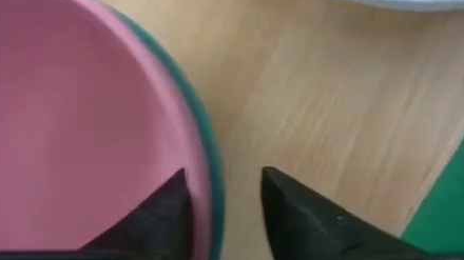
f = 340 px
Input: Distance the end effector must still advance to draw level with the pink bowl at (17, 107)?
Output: About 0.041 m.
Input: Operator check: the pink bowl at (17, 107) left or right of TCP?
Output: Left.
